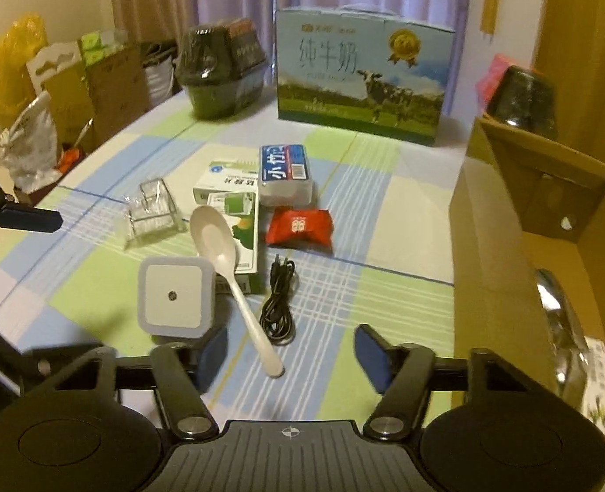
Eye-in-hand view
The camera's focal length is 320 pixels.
Prompt: From the camera's point of view, is the surface at (73, 26) more than 500 mm away?
Response: yes

Prompt: Depth estimate for the open brown cardboard box seen at (493, 256), please. I need it in millimetres. A rough figure will do.
Response: 204 mm

Prompt: What's the distance between the rounded square white night light seen at (175, 295) and the checked tablecloth seen at (379, 251)? I need it in millimetres. A rough figure will do.
Response: 205 mm

Prompt: 1000 mm — is the surface at (381, 66) closer than that to the camera?
Response: yes

Prompt: In this image, is the smooth white plastic spoon seen at (225, 264) over 150 mm away from the camera?
Response: yes

Prompt: Range to the glossy red packet seen at (300, 227)? I need it in millimetres. A rough figure will do.
Response: 330 mm

Prompt: how far is it the glossy red packet seen at (300, 227) to the open brown cardboard box seen at (493, 256)
I need it in millimetres. A rough figure will do.
Response: 187 mm

